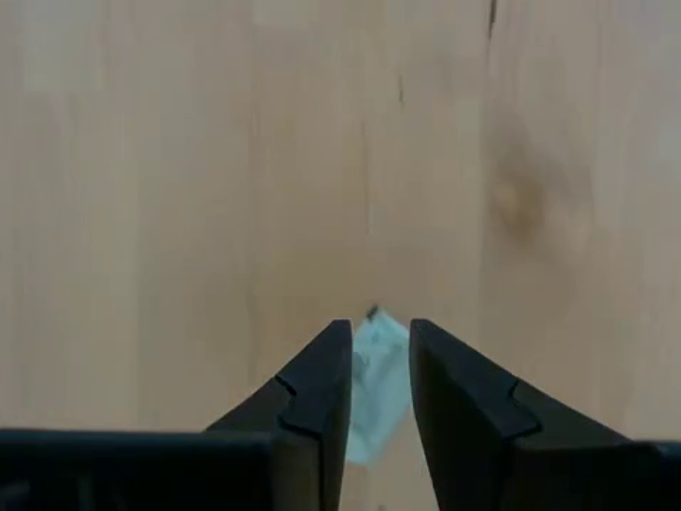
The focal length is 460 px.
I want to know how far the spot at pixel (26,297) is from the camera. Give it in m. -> 0.182
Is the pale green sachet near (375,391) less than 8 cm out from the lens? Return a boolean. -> False
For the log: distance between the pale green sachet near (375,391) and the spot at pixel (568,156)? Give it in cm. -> 12.7
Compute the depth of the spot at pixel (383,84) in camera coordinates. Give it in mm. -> 192
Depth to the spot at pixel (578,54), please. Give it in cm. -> 19.7
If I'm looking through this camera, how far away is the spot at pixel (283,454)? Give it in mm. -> 37
